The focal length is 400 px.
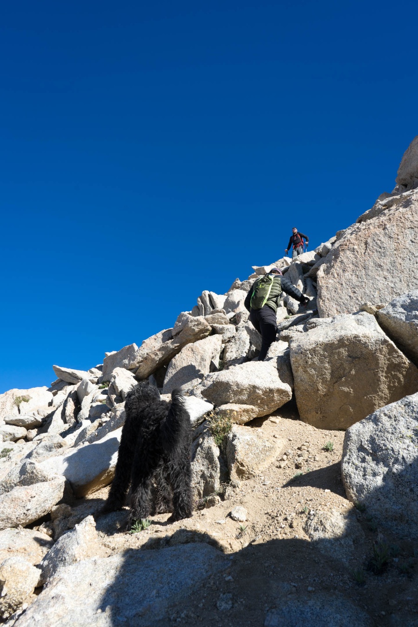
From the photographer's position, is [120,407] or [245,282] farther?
[245,282]

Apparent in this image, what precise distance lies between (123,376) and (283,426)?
24.3ft

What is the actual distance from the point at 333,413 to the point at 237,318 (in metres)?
8.30

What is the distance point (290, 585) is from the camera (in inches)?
138

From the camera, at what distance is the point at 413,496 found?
13.7 feet

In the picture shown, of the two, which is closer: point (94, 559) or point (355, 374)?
point (94, 559)

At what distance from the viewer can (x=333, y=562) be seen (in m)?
3.81

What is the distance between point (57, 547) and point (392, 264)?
8.77m

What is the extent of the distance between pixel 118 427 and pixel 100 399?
620 centimetres

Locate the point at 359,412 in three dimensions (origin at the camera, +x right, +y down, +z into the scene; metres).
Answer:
(2.54, 1.67, 6.78)

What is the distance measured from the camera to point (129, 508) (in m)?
5.23

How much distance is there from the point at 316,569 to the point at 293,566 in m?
0.22

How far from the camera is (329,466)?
5.52 meters

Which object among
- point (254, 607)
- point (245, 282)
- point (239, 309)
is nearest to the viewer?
point (254, 607)

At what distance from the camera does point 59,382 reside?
830 inches

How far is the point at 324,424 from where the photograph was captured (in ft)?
22.7

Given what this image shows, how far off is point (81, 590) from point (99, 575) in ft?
0.71

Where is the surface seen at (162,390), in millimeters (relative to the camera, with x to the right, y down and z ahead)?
(-1450, 2402, 12438)

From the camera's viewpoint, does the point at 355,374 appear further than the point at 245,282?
No

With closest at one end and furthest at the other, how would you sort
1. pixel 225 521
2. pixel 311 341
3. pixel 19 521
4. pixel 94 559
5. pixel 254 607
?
pixel 254 607, pixel 94 559, pixel 225 521, pixel 19 521, pixel 311 341

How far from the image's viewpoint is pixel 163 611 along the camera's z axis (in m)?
3.40

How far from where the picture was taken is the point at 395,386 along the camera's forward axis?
21.9 ft

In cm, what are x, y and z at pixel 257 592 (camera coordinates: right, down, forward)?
(42, 242, 347)
